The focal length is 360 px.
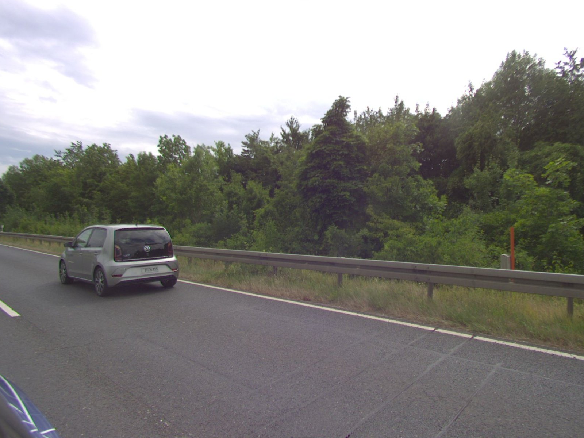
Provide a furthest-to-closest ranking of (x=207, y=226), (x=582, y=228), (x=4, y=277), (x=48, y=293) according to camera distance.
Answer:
(x=207, y=226) → (x=4, y=277) → (x=582, y=228) → (x=48, y=293)

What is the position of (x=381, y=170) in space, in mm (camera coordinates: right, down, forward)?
(2914, -1536, 11719)

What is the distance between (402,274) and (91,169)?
48.7 m

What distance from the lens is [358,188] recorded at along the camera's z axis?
1179cm

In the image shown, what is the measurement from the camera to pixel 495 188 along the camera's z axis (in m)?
13.3

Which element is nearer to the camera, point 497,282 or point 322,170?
point 497,282

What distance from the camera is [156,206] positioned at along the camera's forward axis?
32.6m

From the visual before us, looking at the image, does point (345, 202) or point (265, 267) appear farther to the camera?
point (345, 202)

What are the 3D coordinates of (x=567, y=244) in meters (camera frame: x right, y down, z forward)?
(7.09, 0.64, 9.07)

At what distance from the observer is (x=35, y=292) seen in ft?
27.5

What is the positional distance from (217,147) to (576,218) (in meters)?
28.6

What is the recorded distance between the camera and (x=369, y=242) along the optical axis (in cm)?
1063

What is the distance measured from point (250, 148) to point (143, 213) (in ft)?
43.9

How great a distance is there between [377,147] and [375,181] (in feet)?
5.63

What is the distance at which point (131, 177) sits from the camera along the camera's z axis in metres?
36.0

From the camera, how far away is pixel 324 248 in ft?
39.4

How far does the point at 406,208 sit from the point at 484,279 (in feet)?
22.1

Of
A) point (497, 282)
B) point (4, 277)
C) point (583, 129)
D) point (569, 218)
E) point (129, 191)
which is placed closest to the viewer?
point (497, 282)

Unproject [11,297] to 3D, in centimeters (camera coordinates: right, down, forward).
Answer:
(-572, 155, 769)

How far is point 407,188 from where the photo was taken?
1176cm

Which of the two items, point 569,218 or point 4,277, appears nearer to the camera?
point 569,218

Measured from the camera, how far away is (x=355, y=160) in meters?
12.2

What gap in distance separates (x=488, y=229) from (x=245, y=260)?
25.9 feet
